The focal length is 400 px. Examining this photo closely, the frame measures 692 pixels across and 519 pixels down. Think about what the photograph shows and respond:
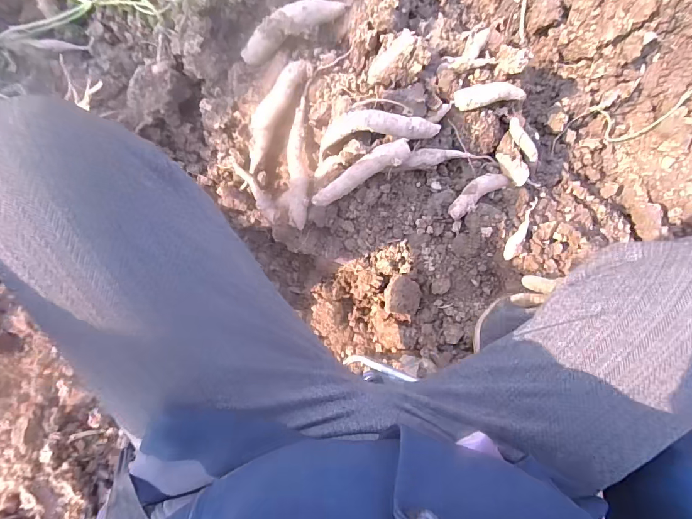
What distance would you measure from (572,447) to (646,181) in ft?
2.784

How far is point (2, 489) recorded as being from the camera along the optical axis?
0.608 meters

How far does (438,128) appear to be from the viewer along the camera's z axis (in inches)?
25.65

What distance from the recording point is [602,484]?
0.337 m

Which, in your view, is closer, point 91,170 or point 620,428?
point 91,170

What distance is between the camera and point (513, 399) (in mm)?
366

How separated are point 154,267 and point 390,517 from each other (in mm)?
237

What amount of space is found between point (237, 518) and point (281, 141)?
25.31 inches

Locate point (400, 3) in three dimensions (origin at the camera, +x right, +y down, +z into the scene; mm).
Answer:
(99, -456, 699)

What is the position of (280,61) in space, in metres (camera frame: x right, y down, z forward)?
(-0.111, -0.347, 0.708)

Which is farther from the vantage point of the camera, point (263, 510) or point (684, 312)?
point (684, 312)

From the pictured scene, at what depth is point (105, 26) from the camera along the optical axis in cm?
77.2

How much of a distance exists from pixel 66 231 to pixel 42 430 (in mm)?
494

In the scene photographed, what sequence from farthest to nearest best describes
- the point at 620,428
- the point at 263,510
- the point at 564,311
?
the point at 564,311, the point at 620,428, the point at 263,510

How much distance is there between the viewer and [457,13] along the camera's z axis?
81.7 cm

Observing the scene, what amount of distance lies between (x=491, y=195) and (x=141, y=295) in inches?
24.14

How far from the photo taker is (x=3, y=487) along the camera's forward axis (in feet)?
1.995

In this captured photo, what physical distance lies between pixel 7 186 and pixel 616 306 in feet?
1.450

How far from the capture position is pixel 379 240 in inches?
28.29

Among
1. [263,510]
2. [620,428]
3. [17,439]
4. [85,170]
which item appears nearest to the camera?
[263,510]

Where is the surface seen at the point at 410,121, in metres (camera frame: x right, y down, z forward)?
(0.107, -0.224, 0.637)

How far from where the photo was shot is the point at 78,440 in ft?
2.032
